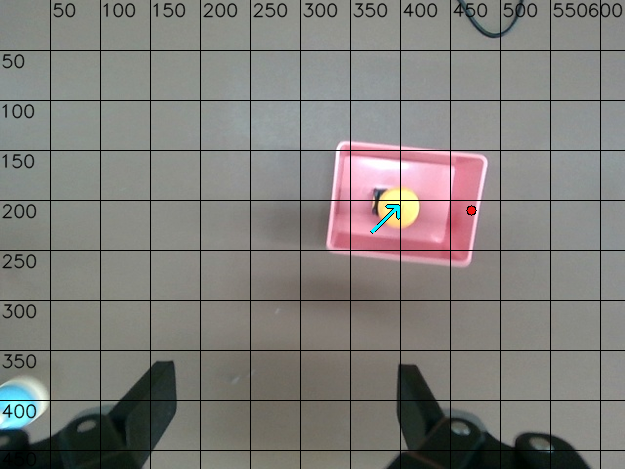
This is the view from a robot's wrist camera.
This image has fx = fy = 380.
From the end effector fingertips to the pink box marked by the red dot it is 0.281 metres.
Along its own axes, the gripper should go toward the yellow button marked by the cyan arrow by 0.092 metres to the right and 0.065 metres up.
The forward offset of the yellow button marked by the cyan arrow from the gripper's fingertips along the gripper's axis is 0.200 metres.
